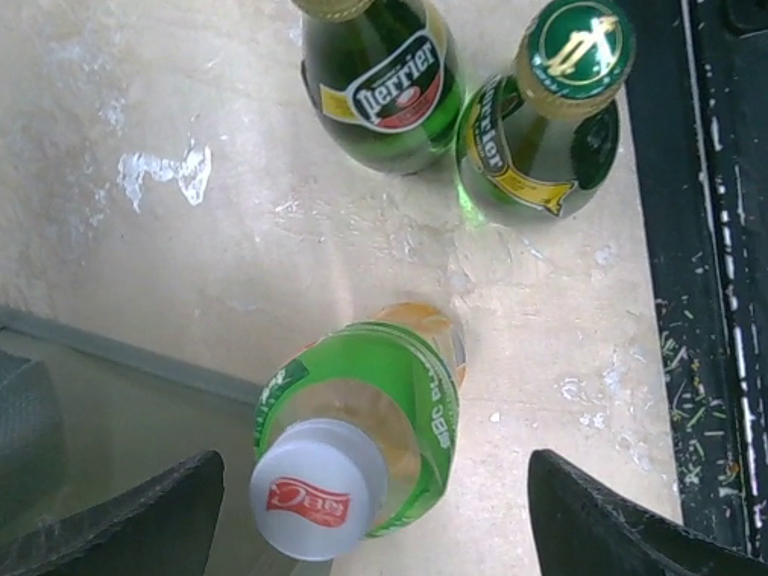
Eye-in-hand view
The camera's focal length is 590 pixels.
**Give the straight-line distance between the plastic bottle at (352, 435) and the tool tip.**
1.5 centimeters

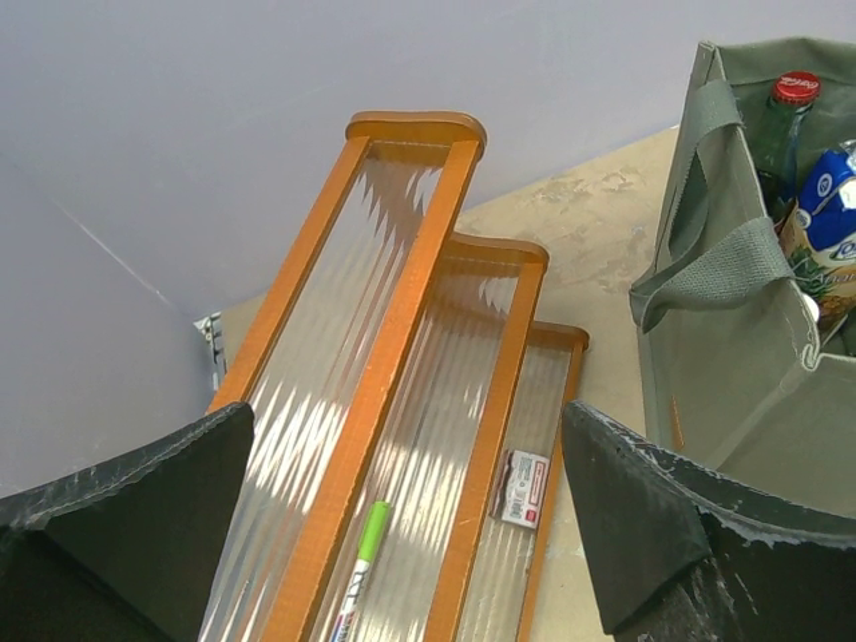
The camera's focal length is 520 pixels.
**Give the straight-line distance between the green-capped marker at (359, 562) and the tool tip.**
26.1 centimeters

